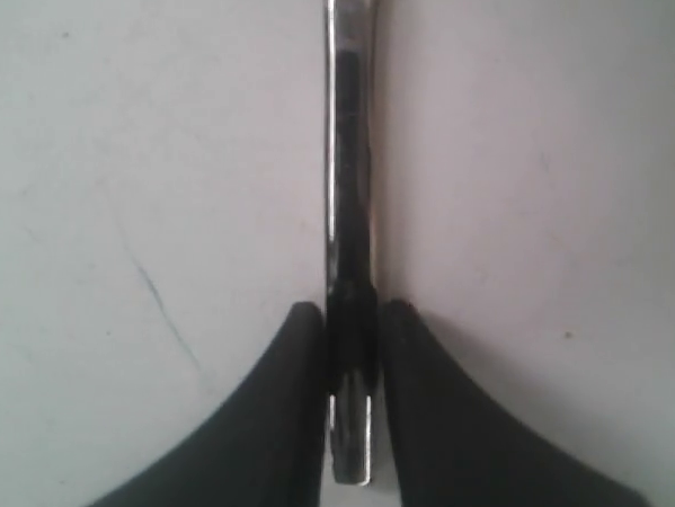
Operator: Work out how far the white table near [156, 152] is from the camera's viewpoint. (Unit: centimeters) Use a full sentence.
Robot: The range from the camera to the white table near [156, 152] is 11.8 centimeters.
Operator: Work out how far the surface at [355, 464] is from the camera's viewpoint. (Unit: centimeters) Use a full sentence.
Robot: The range from the camera to the surface at [355, 464] is 12.4 centimeters.
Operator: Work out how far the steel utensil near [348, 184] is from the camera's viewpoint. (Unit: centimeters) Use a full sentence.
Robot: The range from the camera to the steel utensil near [348, 184] is 11.5 centimeters.
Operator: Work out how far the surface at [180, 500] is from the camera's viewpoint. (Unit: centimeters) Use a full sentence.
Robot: The range from the camera to the surface at [180, 500] is 6.1 centimeters.
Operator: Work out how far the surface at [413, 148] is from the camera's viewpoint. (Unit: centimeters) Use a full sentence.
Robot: The range from the camera to the surface at [413, 148] is 11.6 centimeters.
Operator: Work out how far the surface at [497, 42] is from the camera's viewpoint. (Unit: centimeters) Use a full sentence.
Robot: The range from the camera to the surface at [497, 42] is 11.1 centimeters.
